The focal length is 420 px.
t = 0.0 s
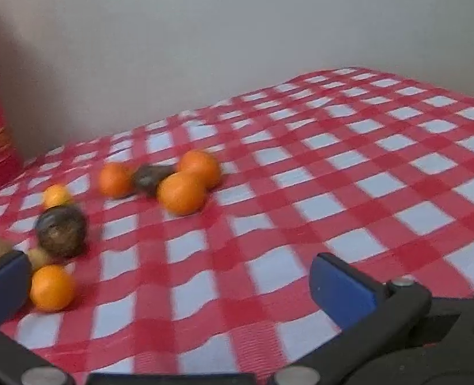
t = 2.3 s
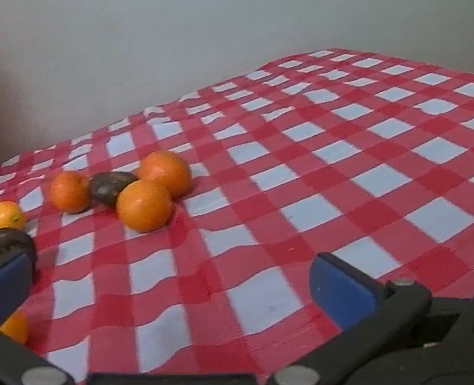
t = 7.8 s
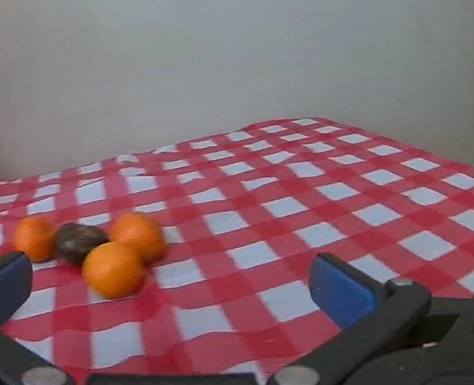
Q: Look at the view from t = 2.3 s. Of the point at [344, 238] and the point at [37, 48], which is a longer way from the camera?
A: Probably the point at [37, 48].
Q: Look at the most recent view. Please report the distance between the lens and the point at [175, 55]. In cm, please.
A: It's about 59.9 cm away.
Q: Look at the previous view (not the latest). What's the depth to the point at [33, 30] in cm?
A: Looks like 54.1 cm.
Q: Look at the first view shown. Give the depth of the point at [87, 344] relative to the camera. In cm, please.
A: 24.2 cm or so.
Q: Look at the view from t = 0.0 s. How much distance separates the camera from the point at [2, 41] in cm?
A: Approximately 59.2 cm.
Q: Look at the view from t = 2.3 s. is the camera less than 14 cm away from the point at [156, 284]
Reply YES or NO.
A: NO.
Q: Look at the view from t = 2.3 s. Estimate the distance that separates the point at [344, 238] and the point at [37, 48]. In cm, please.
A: Just about 52.3 cm.
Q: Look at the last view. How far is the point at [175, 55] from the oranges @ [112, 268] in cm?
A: That's roughly 41.4 cm.
